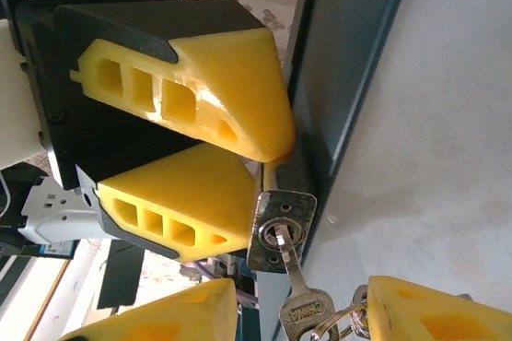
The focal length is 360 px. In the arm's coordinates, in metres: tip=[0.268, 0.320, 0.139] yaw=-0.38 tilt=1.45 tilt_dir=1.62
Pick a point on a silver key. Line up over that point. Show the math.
Silver key: at (304, 309)
Going straight down, the gripper lands at: (301, 293)
Gap right in the image ≈ 0.004 m
Gap up in the image ≈ -0.005 m
Image right, in the arm's axes = (cos(yaw), sin(yaw)) = (cos(-0.38), sin(-0.38)) = (0.929, -0.371)
Image up, in the arm's axes = (-sin(yaw), cos(yaw)) = (0.371, 0.929)
Move = gap right × image right + gap up × image up = 0.004 × (0.929, -0.371) + (-0.005) × (0.371, 0.929) = (0.002, -0.006) m
Goal = tip + move = (0.268, 0.320) + (0.002, -0.006) = (0.270, 0.314) m
Length of the move = √(0.002² + (-0.006)²) = 0.006 m
Lined up to begin with (within 0.02 m)? 0.006 < 0.02, so yes
